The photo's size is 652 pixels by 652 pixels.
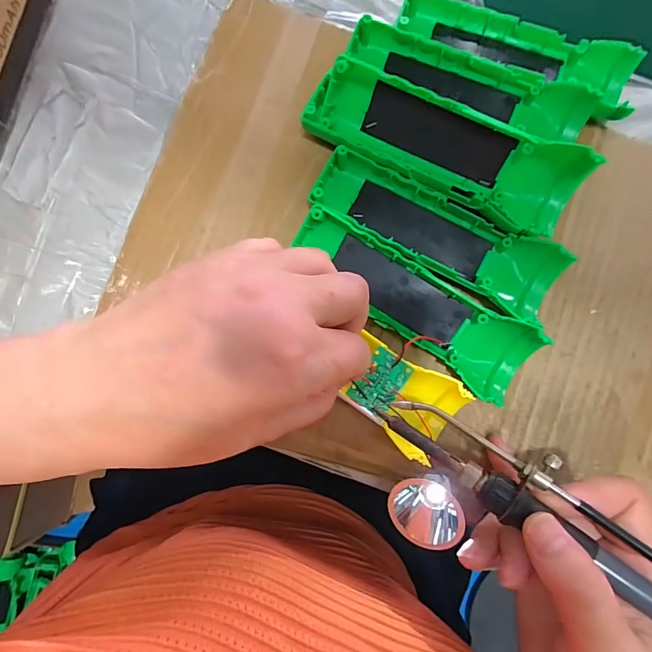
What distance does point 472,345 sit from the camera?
26.0cm

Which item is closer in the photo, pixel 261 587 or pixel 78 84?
pixel 261 587

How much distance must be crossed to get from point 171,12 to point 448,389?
0.317 metres

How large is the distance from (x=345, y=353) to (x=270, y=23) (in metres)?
0.252

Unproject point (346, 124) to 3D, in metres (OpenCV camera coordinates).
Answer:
(0.013, -0.132, 0.270)

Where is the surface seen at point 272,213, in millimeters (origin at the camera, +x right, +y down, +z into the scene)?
(-36, -75, 274)

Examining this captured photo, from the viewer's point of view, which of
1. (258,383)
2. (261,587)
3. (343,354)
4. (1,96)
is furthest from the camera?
(1,96)

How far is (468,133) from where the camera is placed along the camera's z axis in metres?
0.256

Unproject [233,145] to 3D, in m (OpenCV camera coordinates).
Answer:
(-0.062, -0.120, 0.276)

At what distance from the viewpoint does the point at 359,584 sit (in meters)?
0.238

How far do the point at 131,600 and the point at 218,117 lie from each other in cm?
27.8

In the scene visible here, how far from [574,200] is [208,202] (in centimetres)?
24.9

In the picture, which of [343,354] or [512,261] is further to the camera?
[512,261]

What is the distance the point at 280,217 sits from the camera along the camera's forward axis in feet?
0.897

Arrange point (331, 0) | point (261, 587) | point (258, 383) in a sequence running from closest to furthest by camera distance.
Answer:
1. point (258, 383)
2. point (261, 587)
3. point (331, 0)

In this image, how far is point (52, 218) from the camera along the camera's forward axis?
0.268m

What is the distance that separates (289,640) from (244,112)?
0.304m

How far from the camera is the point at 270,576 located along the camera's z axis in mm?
202

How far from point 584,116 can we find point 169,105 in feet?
0.912

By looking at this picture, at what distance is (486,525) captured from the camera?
217 mm

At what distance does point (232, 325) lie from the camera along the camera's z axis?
0.142 metres

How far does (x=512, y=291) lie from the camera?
26.6cm
